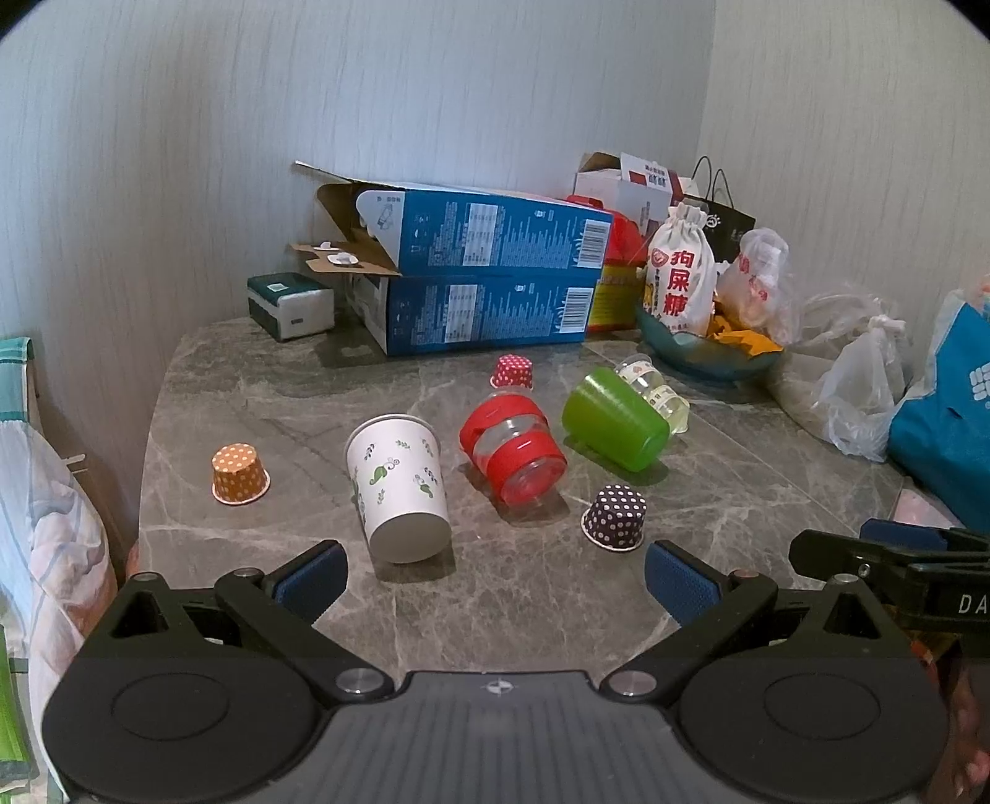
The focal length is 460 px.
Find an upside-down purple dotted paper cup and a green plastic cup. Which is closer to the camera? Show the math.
Upside-down purple dotted paper cup: pixel (616, 517), depth ≈ 31.4 cm
Green plastic cup: pixel (613, 421), depth ≈ 39.2 cm
Comparison: 31.4 < 39.2
Closer: upside-down purple dotted paper cup
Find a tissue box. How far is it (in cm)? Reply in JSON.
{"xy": [291, 307], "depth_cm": 54.5}
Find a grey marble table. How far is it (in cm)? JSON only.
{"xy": [483, 594], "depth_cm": 27.7}
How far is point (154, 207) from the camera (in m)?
0.468
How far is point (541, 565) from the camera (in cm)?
30.4
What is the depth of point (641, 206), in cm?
78.2
